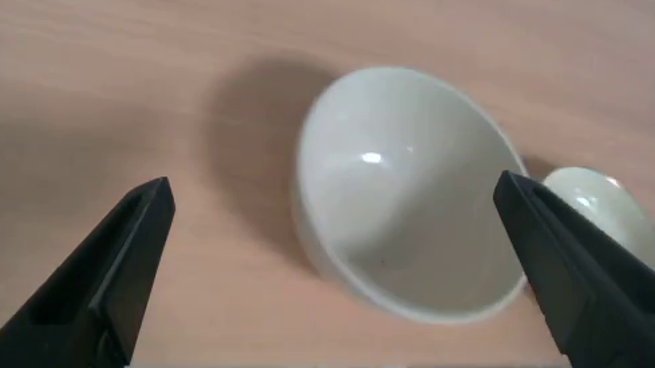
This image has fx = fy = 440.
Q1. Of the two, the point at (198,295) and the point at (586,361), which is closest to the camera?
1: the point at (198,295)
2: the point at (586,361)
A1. 2

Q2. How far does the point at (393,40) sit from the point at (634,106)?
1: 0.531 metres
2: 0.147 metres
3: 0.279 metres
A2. 3

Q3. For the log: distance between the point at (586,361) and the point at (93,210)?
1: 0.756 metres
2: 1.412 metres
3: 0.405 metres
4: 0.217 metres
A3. 4

